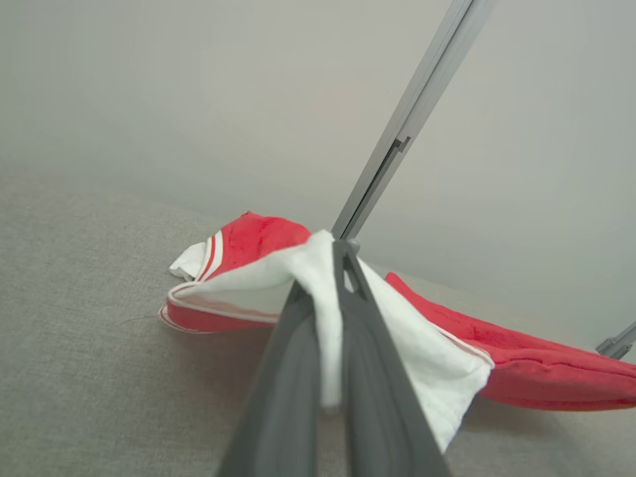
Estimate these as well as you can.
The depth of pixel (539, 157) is 67.4 centimetres.
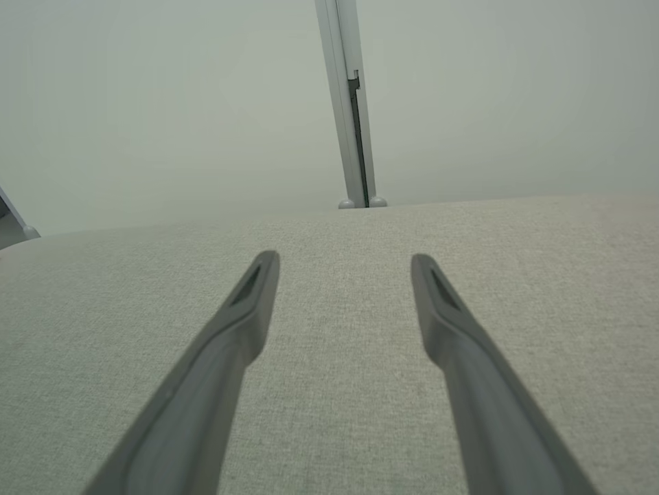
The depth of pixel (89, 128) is 79.1 centimetres.
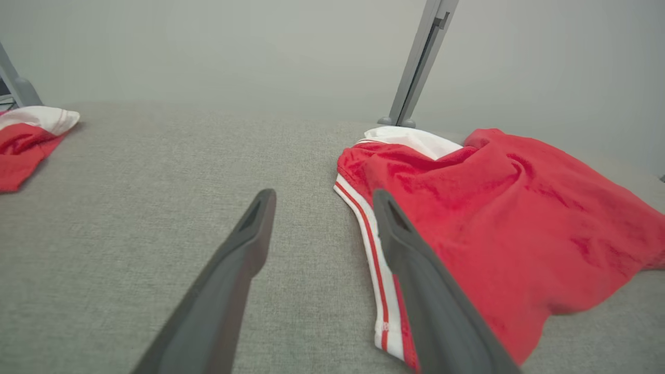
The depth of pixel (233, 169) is 26.9 centimetres.
